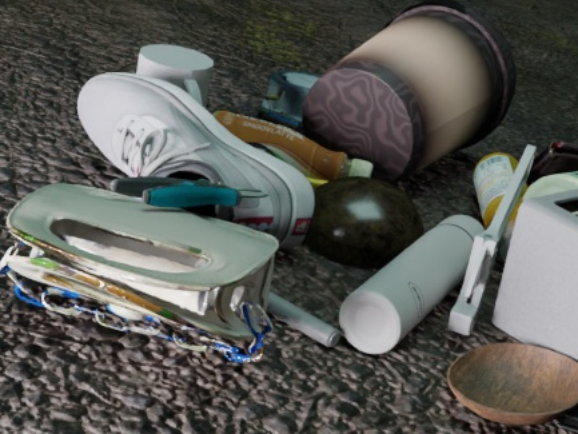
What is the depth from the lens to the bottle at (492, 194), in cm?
121.5
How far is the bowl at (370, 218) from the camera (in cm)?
112.8
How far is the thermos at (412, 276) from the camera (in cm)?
103.3
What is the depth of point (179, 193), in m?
0.935
